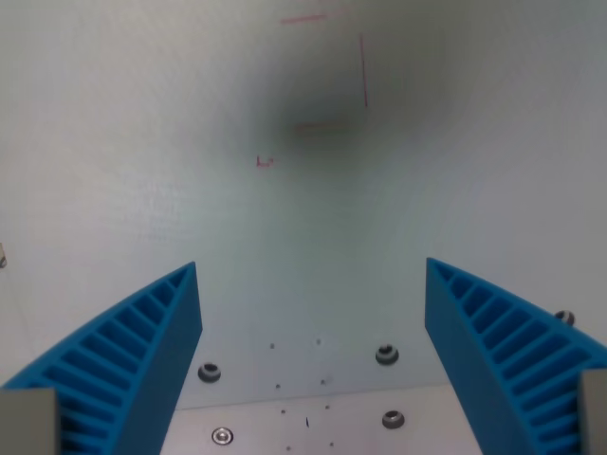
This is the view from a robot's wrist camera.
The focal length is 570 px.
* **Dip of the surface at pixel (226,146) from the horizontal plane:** 0°
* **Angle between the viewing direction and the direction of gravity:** 19°
